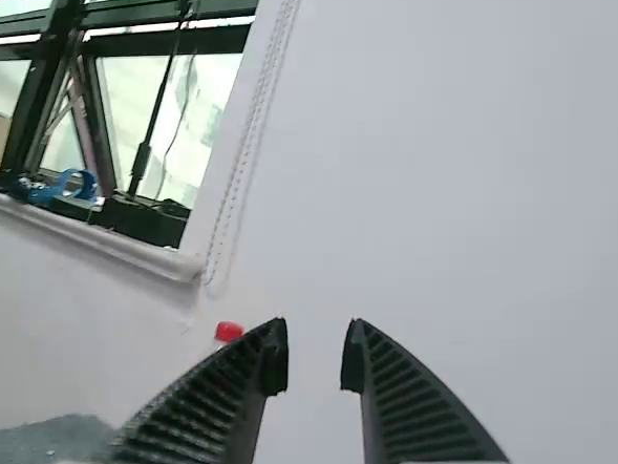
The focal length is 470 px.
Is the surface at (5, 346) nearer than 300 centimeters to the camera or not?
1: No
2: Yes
2
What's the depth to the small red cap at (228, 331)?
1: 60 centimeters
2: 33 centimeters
1
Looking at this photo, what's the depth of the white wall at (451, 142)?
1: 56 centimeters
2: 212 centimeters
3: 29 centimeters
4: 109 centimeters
1
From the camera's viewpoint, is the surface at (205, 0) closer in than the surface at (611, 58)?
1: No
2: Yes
1
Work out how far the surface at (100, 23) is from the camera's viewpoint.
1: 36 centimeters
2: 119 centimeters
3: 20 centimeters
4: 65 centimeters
2
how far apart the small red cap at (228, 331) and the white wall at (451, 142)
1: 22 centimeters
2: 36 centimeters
2
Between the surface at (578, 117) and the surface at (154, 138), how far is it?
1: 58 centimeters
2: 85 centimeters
2
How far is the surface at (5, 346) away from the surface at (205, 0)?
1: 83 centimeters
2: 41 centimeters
1
